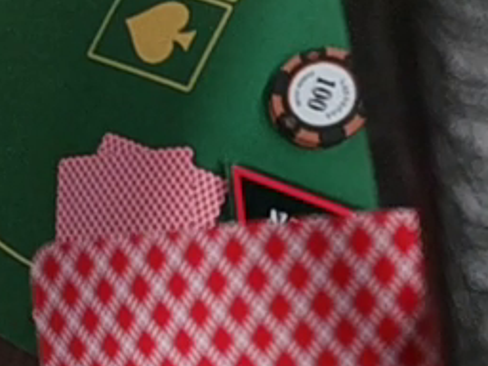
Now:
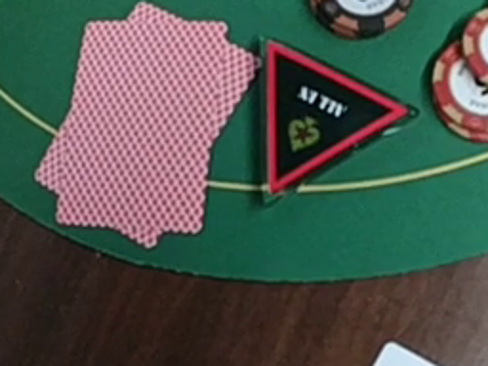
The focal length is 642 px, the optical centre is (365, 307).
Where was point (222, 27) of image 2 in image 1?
[188, 152]
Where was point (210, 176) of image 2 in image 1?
hidden
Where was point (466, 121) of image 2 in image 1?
hidden
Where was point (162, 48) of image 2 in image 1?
[134, 180]
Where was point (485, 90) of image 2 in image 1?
hidden
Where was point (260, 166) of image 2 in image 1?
hidden
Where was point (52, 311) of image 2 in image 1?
out of view
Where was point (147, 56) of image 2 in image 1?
[120, 189]
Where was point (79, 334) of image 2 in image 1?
out of view
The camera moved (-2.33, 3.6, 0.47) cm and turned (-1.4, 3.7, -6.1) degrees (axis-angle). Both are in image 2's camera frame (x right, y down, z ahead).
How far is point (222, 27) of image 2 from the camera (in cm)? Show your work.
In image 1: (188, 152)
Lens distortion: too large to triangulate
Depth ≈ 24.2 cm
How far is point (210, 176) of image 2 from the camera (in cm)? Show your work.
In image 1: hidden, so can't triangulate
Depth ≈ 24.4 cm
